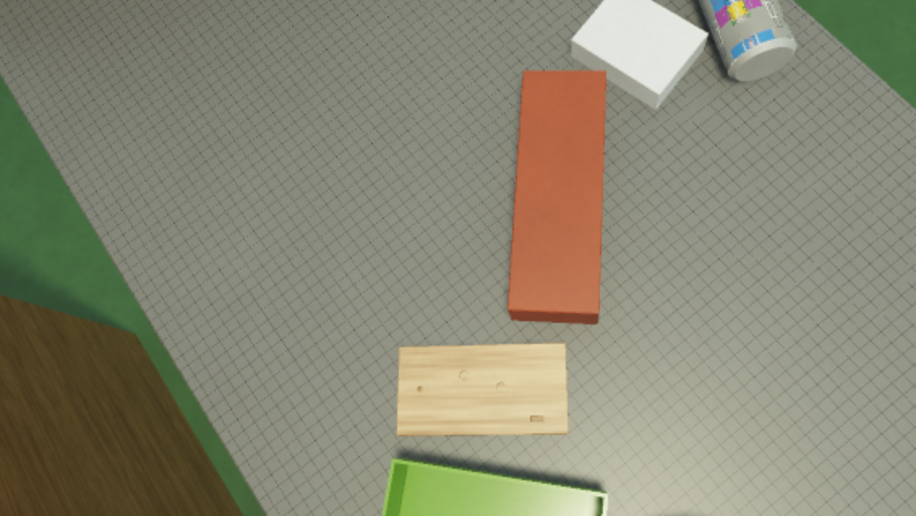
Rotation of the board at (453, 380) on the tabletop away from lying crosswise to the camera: 0 degrees
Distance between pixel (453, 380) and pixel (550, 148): 0.189 metres
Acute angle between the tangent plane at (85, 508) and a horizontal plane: 90 degrees
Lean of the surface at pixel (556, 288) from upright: 90 degrees
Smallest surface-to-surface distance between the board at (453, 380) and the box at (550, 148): 0.016 metres
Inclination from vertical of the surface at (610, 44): 90 degrees
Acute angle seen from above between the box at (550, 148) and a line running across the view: 85 degrees
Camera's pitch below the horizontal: 72 degrees
